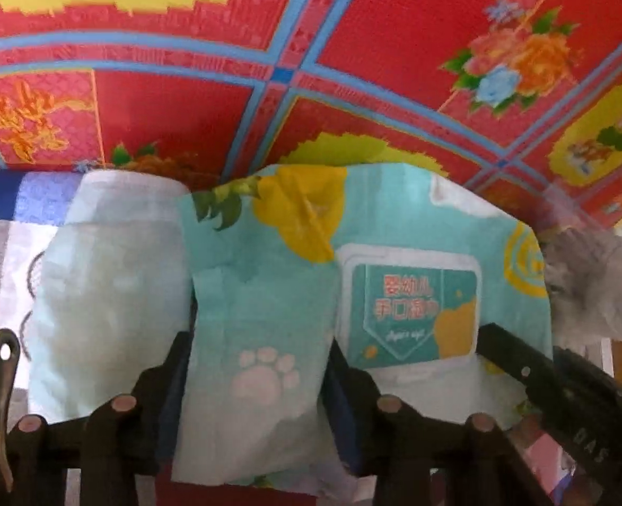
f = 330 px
Judging from the image, how far is the point at (333, 256) from the point at (136, 53)?
A: 102 millimeters B: 216 millimeters
-> A
From this vantage point, how far off is the point at (139, 146)?
A: 84 millimeters B: 130 millimeters
-> B
Not the pixel distance, the real one: how far is the point at (115, 266) from the point at (139, 146)?
A: 62 millimeters B: 32 millimeters
-> A
How much distance separates the camera from the pale folded wrapper at (107, 277)?
A: 100 millimeters B: 225 millimeters C: 336 millimeters D: 150 millimeters
-> A
Figure out whether the point at (115, 266) or the point at (446, 176) is nearer the camera.
A: the point at (115, 266) B: the point at (446, 176)
-> A
Which of the point at (101, 160) and the point at (282, 368) is the camera farther from?
A: the point at (282, 368) B: the point at (101, 160)
-> B
how far away is the point at (136, 53) from the camera in this shot
A: 44 millimeters B: 168 millimeters C: 86 millimeters D: 23 millimeters
-> C
Not the pixel distance, the real one: how far is the pale folded wrapper at (107, 277) from the point at (282, 368)?
A: 580 millimeters B: 142 millimeters C: 70 millimeters D: 287 millimeters
-> C
